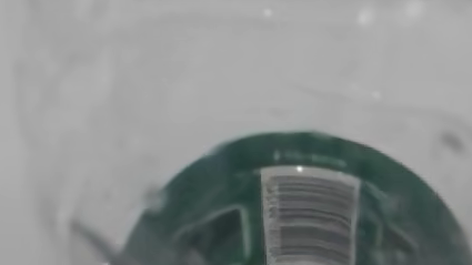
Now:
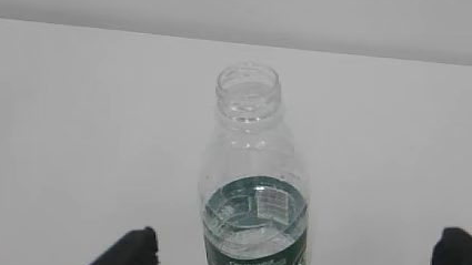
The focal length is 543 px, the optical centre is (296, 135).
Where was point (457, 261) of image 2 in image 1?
on the gripper
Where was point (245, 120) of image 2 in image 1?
out of view
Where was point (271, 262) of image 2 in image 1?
out of view
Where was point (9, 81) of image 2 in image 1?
out of view
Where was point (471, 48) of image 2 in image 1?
out of view
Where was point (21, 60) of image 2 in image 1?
out of view
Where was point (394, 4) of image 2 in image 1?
out of view
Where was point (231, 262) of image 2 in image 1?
out of view
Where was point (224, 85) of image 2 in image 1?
out of view
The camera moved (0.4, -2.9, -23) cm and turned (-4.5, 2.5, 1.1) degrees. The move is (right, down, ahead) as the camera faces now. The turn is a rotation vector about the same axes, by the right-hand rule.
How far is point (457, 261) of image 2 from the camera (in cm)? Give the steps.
Same point in image 1: it moves with the camera, so can't triangulate
Depth ≈ 10.7 cm
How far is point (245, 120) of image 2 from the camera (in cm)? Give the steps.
Same point in image 1: out of view, so can't triangulate
Depth ≈ 24.8 cm
